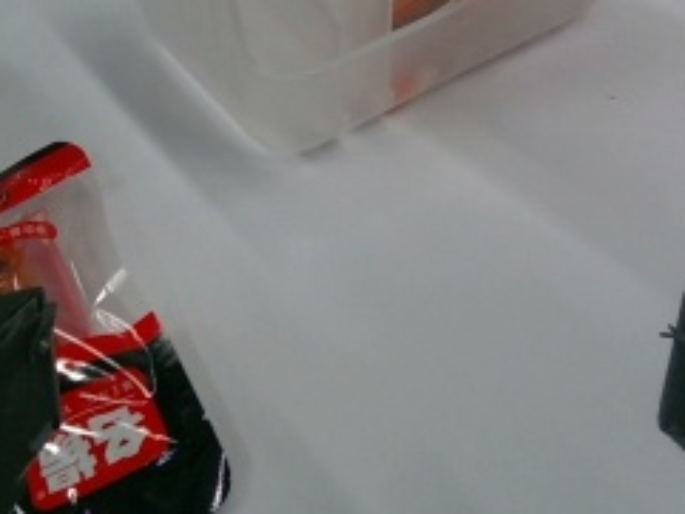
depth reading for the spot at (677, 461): 195 mm
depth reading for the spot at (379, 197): 257 mm
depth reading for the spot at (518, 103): 296 mm
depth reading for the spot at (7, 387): 70 mm
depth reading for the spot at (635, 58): 320 mm
